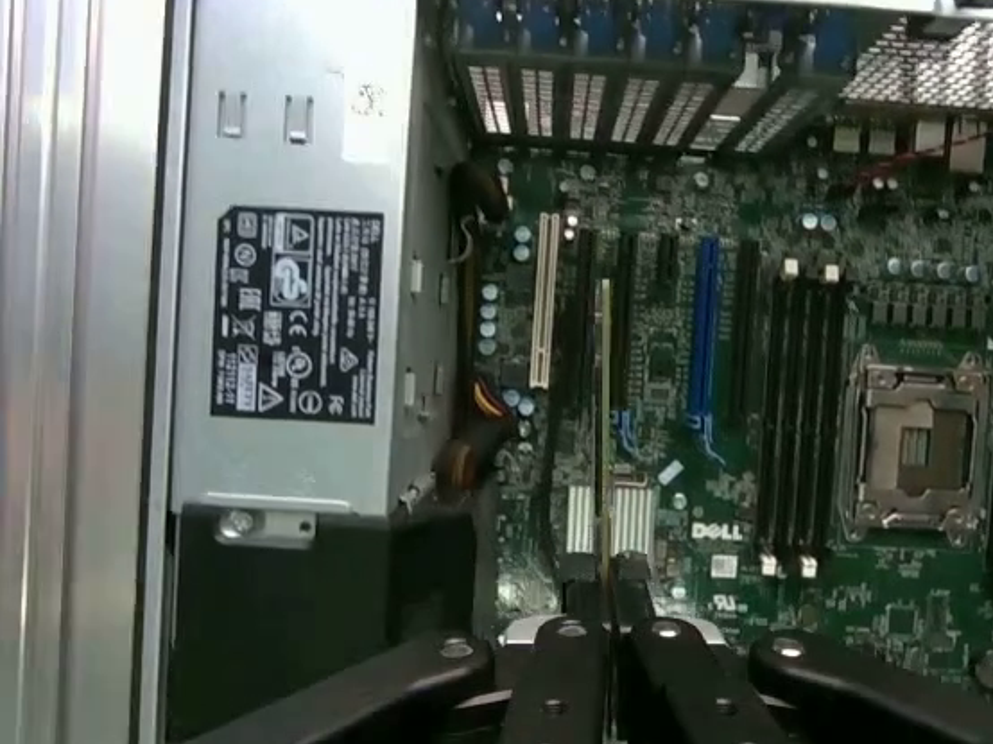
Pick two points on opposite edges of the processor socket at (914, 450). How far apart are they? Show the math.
True span ≈ 8.3 cm
Edge pixels: (910, 527), (919, 368)
Apparent span = √((919 - 910)² + (527 - 368)²) = 159 px
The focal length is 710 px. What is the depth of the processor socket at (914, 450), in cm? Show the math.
Depth = focal length · true span / apparent span = 710 · 8.3 / 159 = 37.1 cm
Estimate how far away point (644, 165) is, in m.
0.364
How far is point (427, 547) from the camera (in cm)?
23.3
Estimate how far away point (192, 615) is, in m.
0.217
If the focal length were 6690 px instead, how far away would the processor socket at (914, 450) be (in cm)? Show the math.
Depth = focal length · true span / apparent span = 6690 · 8.3 / 159 = 349.2 cm
